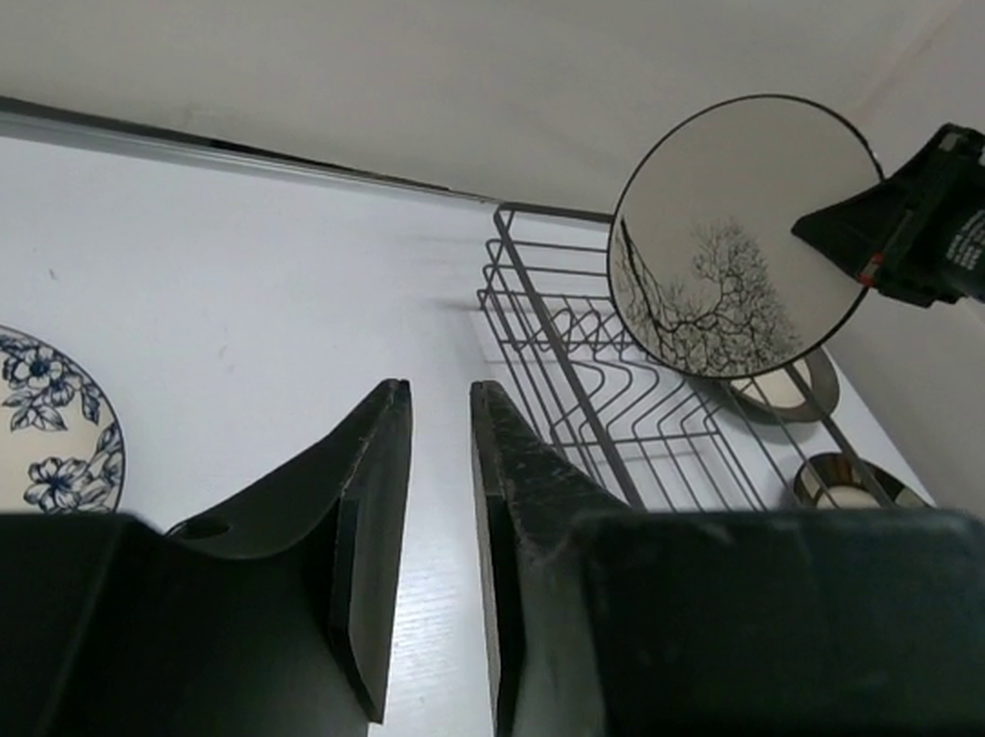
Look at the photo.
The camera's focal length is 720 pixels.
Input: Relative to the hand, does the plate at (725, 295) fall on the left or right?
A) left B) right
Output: B
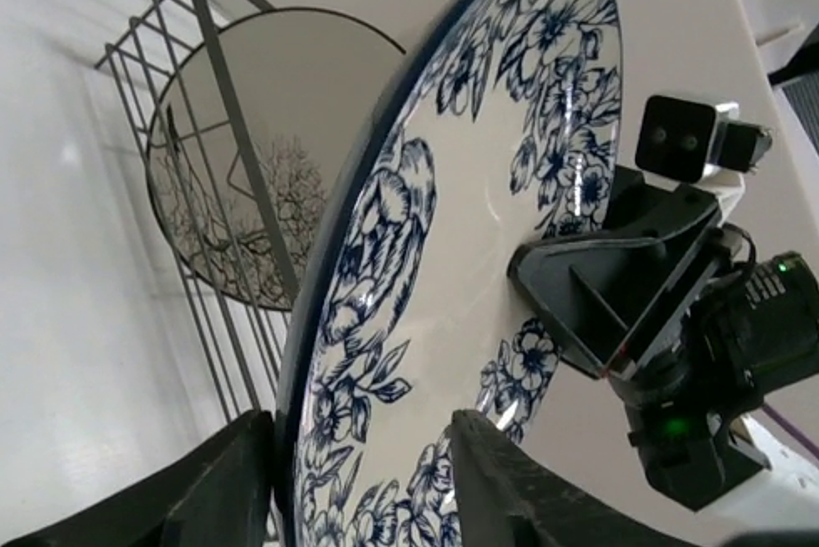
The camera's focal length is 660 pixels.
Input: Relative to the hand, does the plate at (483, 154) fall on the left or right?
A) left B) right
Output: B
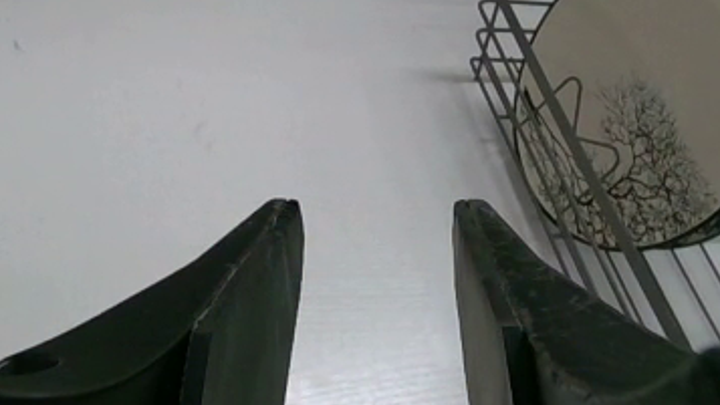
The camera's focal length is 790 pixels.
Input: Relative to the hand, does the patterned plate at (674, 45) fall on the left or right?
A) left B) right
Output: B
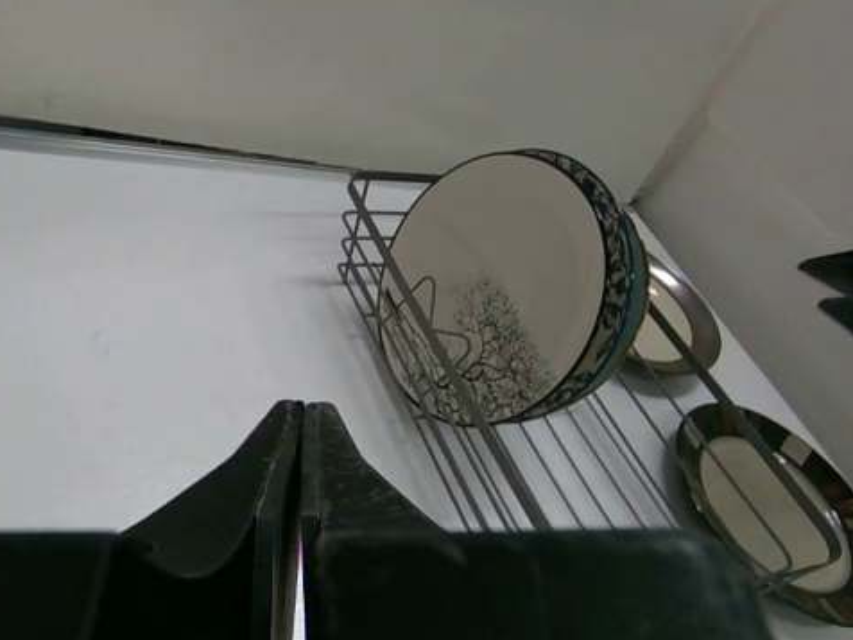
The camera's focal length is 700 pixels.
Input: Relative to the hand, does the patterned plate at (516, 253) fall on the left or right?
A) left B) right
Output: B
